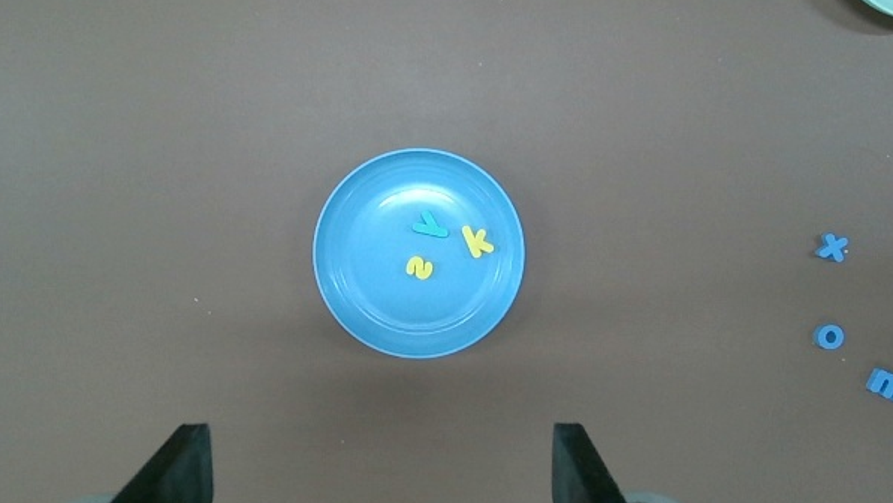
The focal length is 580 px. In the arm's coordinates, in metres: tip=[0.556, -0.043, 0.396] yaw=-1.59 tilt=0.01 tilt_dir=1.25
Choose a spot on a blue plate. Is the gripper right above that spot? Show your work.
Blue plate: pixel (418, 244)
Going straight down, the gripper lands at: (415, 248)
Offset right in the picture ≈ 0.003 m
Offset up in the picture ≈ 0.003 m
Picture right, in the arm's axes = (cos(yaw), sin(yaw)) = (cos(-1.59), sin(-1.59)) = (-0.019, -1.000)
Picture up, in the arm's axes = (-sin(yaw), cos(yaw)) = (1.000, -0.019)
Move = offset right × picture right + offset up × picture up = 0.003 × (-0.019, -1.000) + 0.003 × (1.000, -0.019) = (0.003, -0.003) m
Goal = tip + move = (0.556, -0.043) + (0.003, -0.003) = (0.559, -0.046) m
Distance to move = √(0.003² + (-0.003)²) = 0.004 m
Lined up (within 0.02 m)? 0.004 < 0.02, so yes
